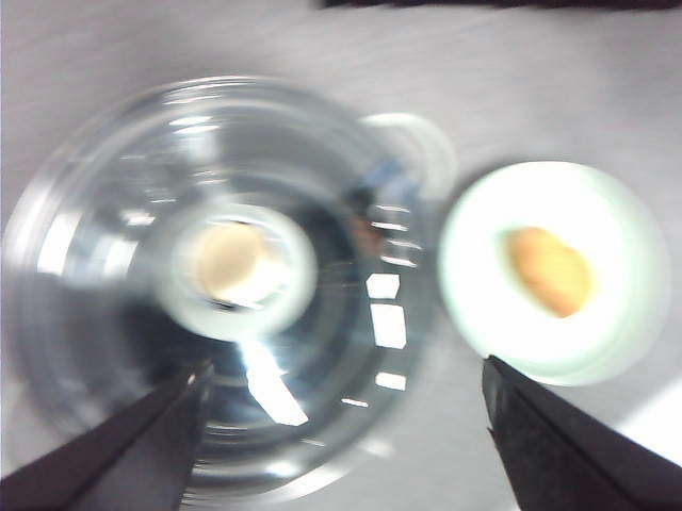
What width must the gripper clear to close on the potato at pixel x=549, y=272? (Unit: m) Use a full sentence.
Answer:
The real width of the potato at pixel x=549, y=272 is roughly 0.053 meters.
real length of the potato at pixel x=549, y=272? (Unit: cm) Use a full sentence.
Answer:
The longest visible dimension of the potato at pixel x=549, y=272 is 8.8 centimeters.
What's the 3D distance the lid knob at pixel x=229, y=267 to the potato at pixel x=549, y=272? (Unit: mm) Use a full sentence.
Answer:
In the real scene, the lid knob at pixel x=229, y=267 and the potato at pixel x=549, y=272 are separated by 288 millimeters, point to point.
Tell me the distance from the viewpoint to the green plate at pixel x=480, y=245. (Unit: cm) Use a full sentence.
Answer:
From where the picture was taken, the green plate at pixel x=480, y=245 is about 46.2 centimeters away.
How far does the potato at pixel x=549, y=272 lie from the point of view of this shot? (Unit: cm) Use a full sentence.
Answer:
Measured from the camera, the potato at pixel x=549, y=272 is 40.9 centimeters away.
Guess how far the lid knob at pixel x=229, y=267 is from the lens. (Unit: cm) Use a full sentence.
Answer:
From where the picture was taken, the lid knob at pixel x=229, y=267 is about 22.5 centimeters away.
